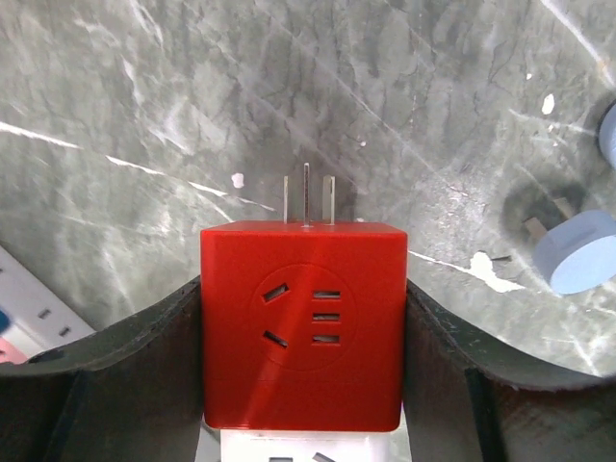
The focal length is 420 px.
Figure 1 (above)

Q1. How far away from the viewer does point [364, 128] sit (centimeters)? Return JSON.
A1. {"answer_cm": 18.5}

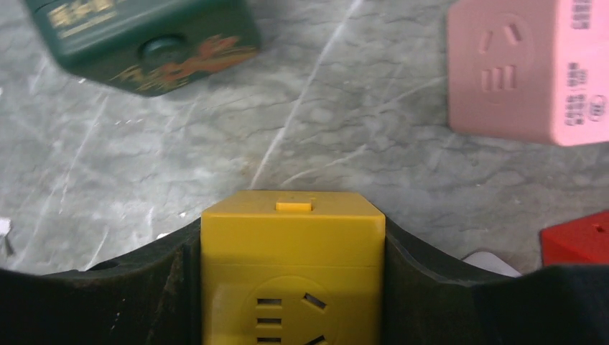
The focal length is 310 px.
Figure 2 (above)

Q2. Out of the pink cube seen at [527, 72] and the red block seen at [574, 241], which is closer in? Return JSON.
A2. {"answer": "pink cube"}

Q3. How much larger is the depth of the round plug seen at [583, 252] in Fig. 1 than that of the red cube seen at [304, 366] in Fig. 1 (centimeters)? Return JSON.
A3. {"answer_cm": 4.9}

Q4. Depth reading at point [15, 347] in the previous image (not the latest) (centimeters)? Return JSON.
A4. {"answer_cm": 20.1}

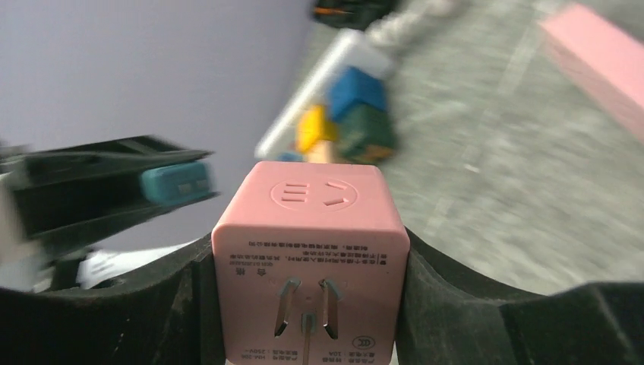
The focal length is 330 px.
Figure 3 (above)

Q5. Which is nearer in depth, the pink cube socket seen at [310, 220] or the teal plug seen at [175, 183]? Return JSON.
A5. {"answer": "pink cube socket"}

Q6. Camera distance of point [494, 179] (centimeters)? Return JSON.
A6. {"answer_cm": 31.3}

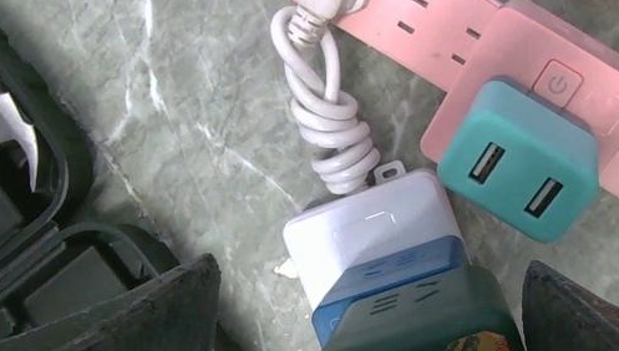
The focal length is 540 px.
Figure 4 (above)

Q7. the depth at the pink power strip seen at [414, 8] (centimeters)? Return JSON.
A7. {"answer_cm": 23.4}

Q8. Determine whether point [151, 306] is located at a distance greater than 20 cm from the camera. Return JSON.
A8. {"answer": false}

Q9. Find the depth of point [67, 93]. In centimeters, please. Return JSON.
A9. {"answer_cm": 31.5}

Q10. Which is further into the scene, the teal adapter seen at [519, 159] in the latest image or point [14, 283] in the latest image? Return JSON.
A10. {"answer": "point [14, 283] in the latest image"}

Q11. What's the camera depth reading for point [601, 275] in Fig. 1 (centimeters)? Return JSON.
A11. {"answer_cm": 16.9}

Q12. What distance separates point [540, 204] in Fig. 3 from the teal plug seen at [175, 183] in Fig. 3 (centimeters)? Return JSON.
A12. {"answer_cm": 29.6}

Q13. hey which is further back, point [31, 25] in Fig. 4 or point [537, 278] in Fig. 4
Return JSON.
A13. {"answer": "point [31, 25] in Fig. 4"}

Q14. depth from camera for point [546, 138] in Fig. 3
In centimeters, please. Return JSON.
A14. {"answer_cm": 28.0}

